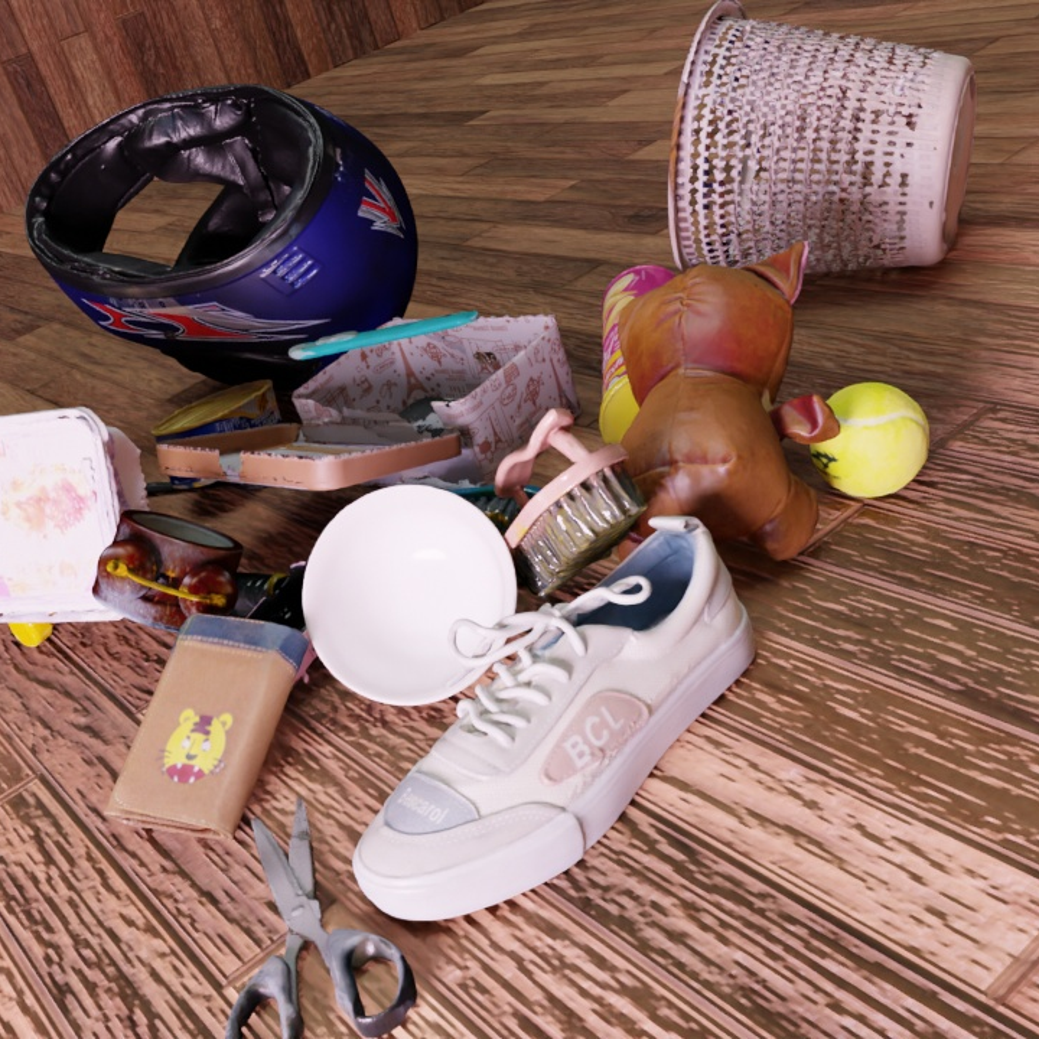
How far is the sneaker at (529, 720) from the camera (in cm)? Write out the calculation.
Edge pixels: (707, 530), (382, 910)
True size across the view: about 23.1 cm
Size in pixels = sqrt((707 - 382)^2 + (910 - 530)^2) = 500 px
Focal length: about 1320 px
Depth = focal length * true size / size in pixels = 1320 * 23.1 / 500 = 61.0 cm
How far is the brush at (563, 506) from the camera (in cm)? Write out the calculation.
Edge pixels: (622, 447), (513, 557)
True size across the view: about 8.0 cm
Size in pixels = sqrt((622 - 513)^2 + (557 - 447)^2) = 155 px
Depth = focal length * true size / size in pixels = 1320 * 8.0 / 155 = 68.1 cm
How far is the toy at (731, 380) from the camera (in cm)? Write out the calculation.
Edge pixels: (793, 243), (791, 558)
True size across the view: about 18.2 cm
Size in pixels = sqrt((793 - 791)^2 + (558 - 243)^2) = 315 px
Depth = focal length * true size / size in pixels = 1320 * 18.2 / 315 = 76.3 cm
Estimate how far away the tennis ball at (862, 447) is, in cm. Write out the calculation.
Edge pixels: (809, 447), (929, 447)
True size across the view: about 6.8 cm
Size in pixels = 929 - 809 = 120 px
Depth = focal length * true size / size in pixels = 1320 * 6.8 / 120 = 74.8 cm
